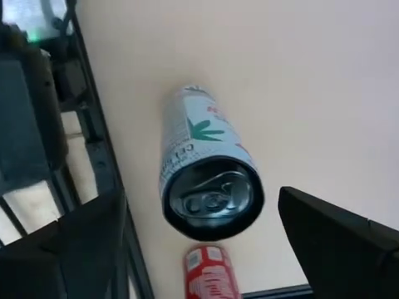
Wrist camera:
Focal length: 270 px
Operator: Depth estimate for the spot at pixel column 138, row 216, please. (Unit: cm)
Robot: 34.0
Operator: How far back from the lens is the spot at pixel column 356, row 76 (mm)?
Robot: 314
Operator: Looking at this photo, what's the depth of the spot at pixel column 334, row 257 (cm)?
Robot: 7.8
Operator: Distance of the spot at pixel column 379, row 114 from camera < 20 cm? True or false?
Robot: false
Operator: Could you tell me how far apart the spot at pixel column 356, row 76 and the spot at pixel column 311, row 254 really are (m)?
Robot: 0.288
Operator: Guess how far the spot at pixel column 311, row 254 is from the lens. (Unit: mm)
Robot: 88
